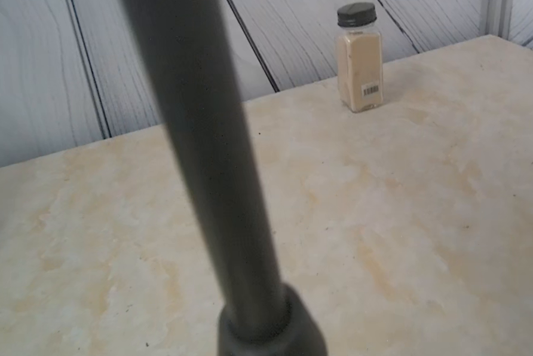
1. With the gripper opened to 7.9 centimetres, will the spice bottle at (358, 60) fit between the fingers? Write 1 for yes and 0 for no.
1
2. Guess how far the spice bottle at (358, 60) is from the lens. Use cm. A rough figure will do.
Approximately 44 centimetres
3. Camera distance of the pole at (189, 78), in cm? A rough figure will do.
Approximately 5 centimetres
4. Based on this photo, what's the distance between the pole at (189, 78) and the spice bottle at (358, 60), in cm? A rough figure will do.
Approximately 41 centimetres
